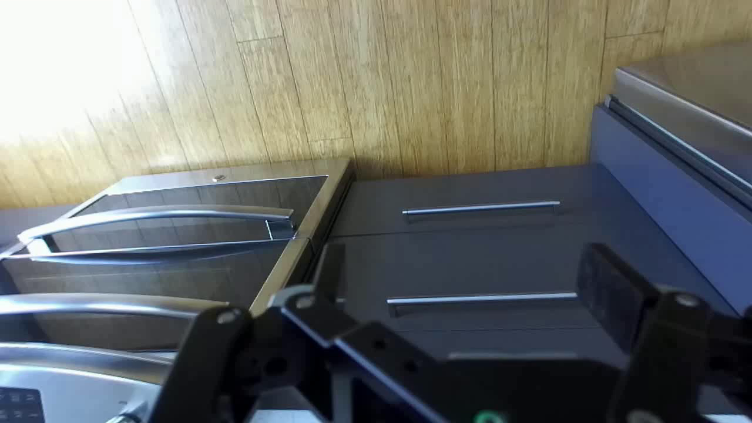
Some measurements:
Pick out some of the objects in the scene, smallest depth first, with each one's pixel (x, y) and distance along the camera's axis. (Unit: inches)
- gray drawer cabinet: [593, 343]; 24.0 in
- stainless steel oven: [96, 299]; 25.3 in
- gray drawer cabinet: [714, 228]; 27.1 in
- gray drawer cabinet: [524, 277]; 30.0 in
- gray drawer cabinet: [587, 192]; 39.4 in
- gray drawer cabinet: [13, 222]; 53.7 in

